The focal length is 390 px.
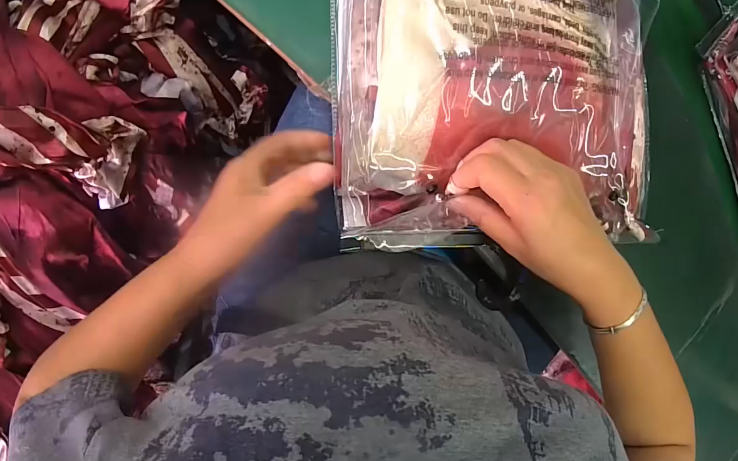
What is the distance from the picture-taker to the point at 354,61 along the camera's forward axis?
0.907 ft

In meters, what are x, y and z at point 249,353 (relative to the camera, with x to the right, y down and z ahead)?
(-0.058, 0.059, 0.174)

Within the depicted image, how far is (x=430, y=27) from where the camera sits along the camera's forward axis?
0.240 m

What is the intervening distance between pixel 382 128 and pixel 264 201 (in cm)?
9.8

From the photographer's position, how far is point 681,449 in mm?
217

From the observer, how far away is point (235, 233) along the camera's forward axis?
0.256 meters

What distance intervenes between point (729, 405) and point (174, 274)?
112.0cm

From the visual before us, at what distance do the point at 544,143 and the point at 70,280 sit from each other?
545mm

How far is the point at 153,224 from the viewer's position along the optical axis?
18.85 inches

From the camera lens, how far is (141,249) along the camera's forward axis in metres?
0.477

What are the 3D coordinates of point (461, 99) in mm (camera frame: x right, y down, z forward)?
(65, -94, 257)

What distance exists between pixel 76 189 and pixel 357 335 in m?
0.398

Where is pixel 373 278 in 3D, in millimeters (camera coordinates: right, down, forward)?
(4, 44, 354)

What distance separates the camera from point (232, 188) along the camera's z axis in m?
0.269

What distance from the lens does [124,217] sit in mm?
434

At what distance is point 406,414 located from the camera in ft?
0.495

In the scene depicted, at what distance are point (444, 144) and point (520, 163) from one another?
59 mm
